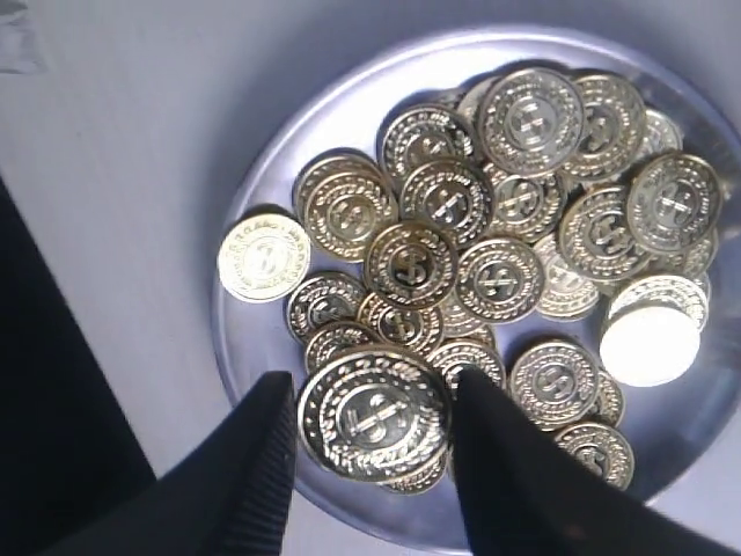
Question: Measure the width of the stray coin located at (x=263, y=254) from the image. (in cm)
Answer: Approximately 3.2 cm.

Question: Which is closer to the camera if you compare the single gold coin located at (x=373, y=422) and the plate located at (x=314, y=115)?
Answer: The single gold coin.

